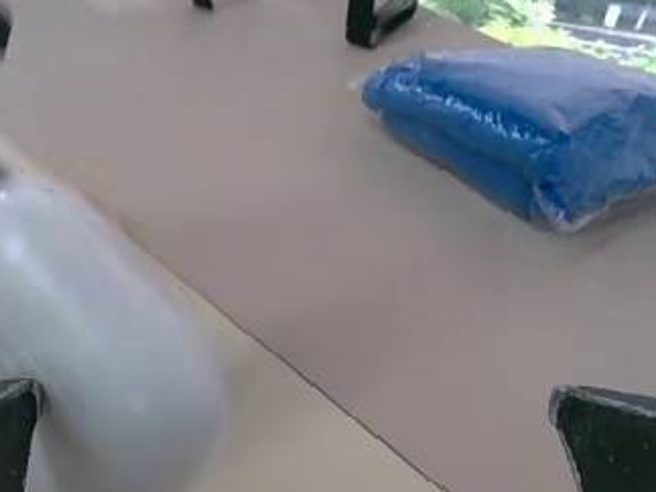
How far into the scene is the spot at pixel (187, 3), counting from the camera?
(A) 59.9 centimetres (B) 28.3 centimetres
-> A
Determine whether the spot at pixel (323, 37) or the spot at pixel (600, 214) is closer to the camera.
(A) the spot at pixel (323, 37) (B) the spot at pixel (600, 214)
-> B
From the camera, how far is the spot at pixel (382, 106)?
(A) 21.1 centimetres (B) 45.4 centimetres
-> B
I'm wondering how far the spot at pixel (135, 312) is from the spot at pixel (187, 3).
(A) 53.4 centimetres (B) 98.6 centimetres (C) 28.9 centimetres (D) 15.6 centimetres
-> A
Guess how far the spot at pixel (135, 312) is from the lens.
(A) 10.6 centimetres (B) 5.8 centimetres
-> A
Estimate the camera's range to the spot at pixel (55, 486).
(A) 3.6 centimetres (B) 2.1 centimetres (C) 10.7 centimetres (D) 6.2 centimetres
-> C
